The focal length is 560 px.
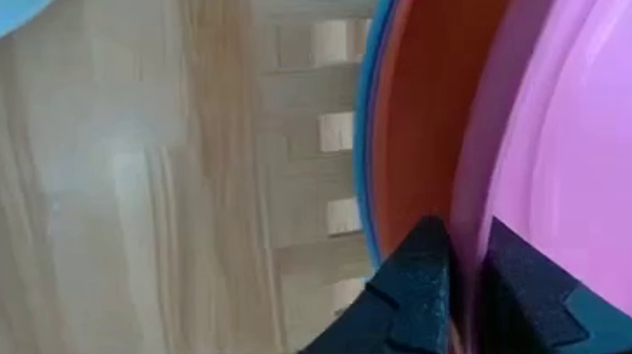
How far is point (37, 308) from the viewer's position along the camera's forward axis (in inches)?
13.39

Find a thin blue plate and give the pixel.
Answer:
(381,39)

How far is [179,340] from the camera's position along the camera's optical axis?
0.36 metres

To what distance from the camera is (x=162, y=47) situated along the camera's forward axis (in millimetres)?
314

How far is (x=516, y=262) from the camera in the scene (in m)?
0.08

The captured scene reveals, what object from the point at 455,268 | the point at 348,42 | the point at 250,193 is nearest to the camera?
the point at 455,268

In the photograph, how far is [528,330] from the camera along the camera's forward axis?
0.06m

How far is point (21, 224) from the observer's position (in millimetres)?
325

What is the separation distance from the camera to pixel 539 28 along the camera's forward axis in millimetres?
79

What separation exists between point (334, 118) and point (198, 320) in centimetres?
23.3

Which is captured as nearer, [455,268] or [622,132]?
[455,268]

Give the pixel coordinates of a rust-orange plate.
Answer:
[421,92]

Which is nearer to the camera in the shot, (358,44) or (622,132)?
(622,132)

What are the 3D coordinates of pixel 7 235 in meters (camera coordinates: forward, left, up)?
(0.326, 0.160, -0.030)

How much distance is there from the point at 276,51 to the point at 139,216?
0.675ft

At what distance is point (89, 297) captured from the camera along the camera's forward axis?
0.34 metres

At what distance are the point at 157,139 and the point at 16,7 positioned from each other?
91 mm

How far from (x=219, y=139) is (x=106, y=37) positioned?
79mm

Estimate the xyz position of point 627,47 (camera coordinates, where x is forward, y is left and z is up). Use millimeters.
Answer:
(113, -68, 28)
